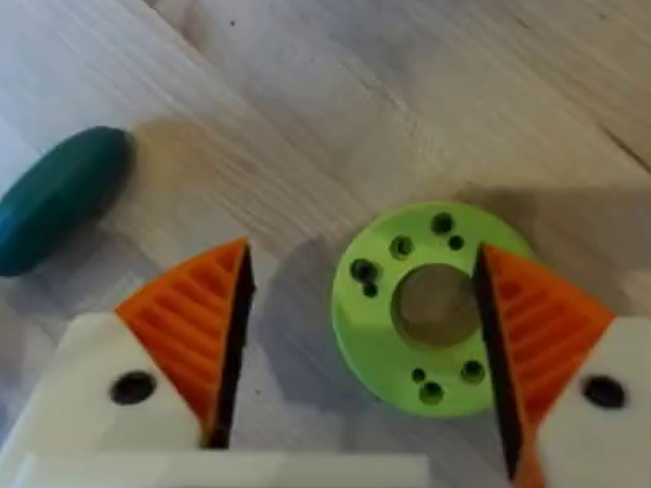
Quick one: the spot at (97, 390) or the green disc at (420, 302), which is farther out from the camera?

It's the green disc at (420, 302).

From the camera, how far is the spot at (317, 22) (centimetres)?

The camera is 26.8 cm from the spot at (317, 22).

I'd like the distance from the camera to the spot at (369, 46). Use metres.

Roughly 0.263 m.

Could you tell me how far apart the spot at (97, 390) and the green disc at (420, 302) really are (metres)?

It comes to 0.144 m.

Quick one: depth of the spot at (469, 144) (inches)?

Roughly 10.0 in.

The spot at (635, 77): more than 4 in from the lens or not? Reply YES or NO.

YES

